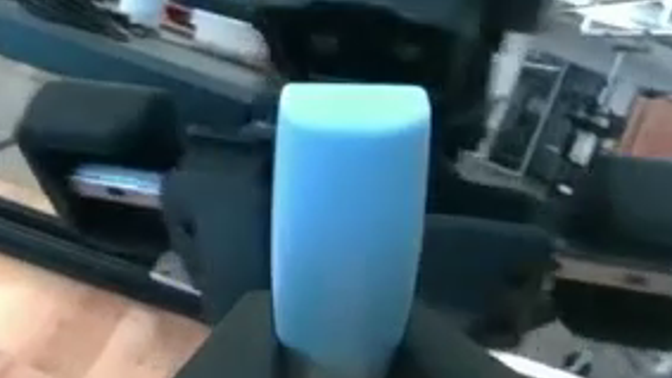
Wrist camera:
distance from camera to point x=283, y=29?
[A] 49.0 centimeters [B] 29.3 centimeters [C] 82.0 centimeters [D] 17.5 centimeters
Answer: [D] 17.5 centimeters
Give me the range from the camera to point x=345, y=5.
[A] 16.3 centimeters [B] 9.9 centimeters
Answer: [A] 16.3 centimeters
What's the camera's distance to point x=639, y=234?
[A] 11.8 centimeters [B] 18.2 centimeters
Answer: [B] 18.2 centimeters
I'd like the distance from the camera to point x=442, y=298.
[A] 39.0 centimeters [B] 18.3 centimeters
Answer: [B] 18.3 centimeters
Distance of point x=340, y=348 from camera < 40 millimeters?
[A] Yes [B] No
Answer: [B] No
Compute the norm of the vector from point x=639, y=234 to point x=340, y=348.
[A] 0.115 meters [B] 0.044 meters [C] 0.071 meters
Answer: [A] 0.115 meters
